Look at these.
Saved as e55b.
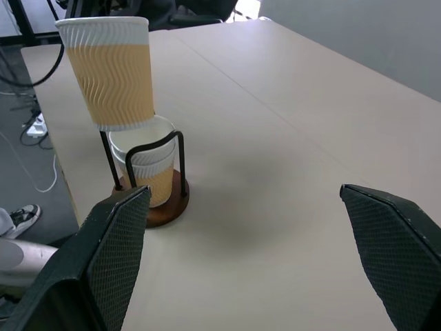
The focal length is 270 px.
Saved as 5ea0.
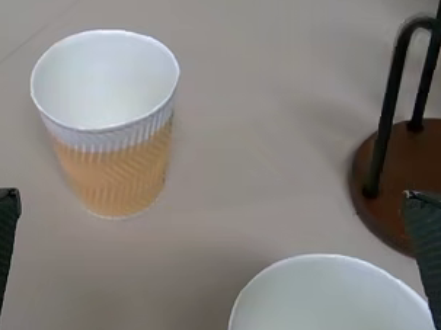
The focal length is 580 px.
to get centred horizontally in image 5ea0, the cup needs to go right.
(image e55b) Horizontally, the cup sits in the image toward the left.
